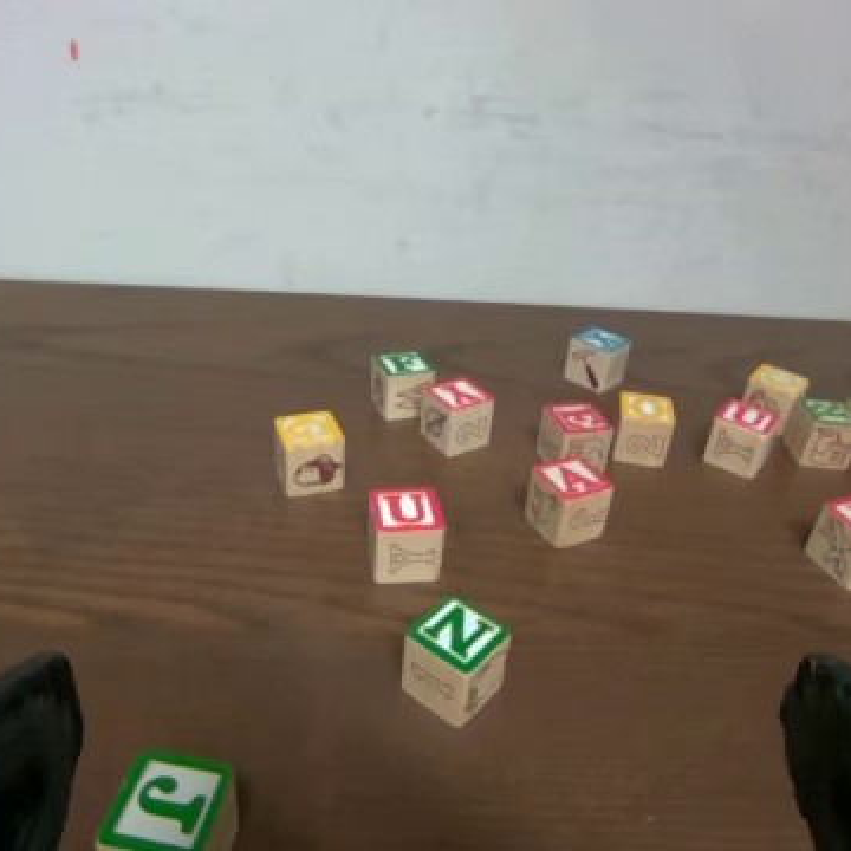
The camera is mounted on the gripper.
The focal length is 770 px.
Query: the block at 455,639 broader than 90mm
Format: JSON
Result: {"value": false}
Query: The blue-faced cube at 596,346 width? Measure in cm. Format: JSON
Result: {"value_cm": 4.0}
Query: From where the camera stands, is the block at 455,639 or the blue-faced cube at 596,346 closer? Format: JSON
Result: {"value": "block"}
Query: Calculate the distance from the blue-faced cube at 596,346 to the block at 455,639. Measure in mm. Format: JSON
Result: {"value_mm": 273}
